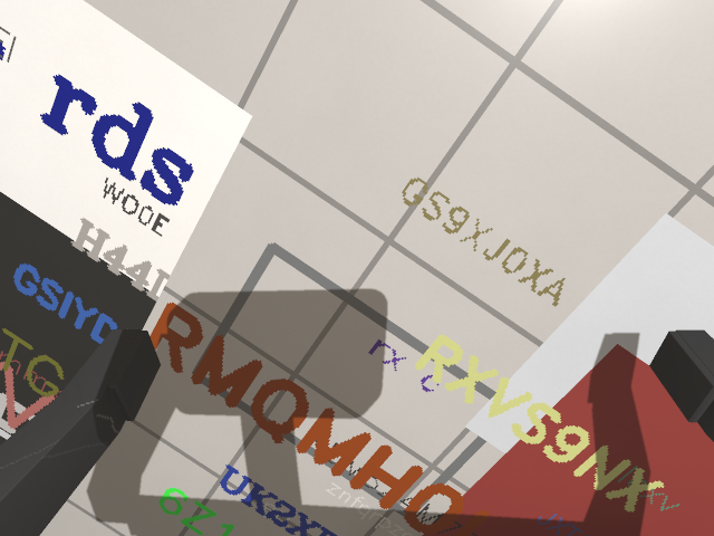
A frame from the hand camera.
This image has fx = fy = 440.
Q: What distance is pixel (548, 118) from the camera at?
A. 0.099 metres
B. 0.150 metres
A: A.
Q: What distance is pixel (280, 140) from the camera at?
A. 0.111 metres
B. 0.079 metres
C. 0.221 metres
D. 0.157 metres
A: A.
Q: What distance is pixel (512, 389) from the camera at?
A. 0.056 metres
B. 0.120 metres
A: B.
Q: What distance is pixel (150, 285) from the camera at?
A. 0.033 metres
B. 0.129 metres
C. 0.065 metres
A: B.
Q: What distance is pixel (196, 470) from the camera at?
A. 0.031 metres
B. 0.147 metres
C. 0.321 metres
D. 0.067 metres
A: B.
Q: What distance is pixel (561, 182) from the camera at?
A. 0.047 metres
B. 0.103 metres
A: B.
